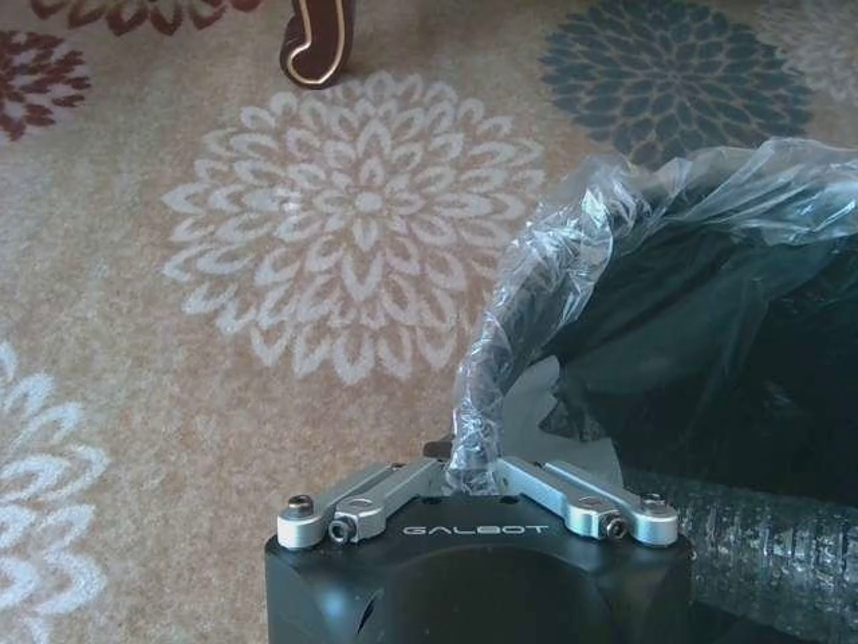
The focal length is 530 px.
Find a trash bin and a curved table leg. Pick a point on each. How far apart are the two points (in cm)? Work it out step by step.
Trash bin: pixel (689, 289), depth ≈ 20.9 cm
Curved table leg: pixel (317, 40), depth ≈ 63.2 cm
Offset across the image ≈ 40.9 cm
Depth offset = 63.2 - 20.9 = 42.3 cm
Total distance = √(offset across the image² + depth offset²) = √(40.9² + 42.3²) = 58.8 cm
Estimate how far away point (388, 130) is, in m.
0.657
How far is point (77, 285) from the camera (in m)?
0.537
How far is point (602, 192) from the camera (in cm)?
17.6
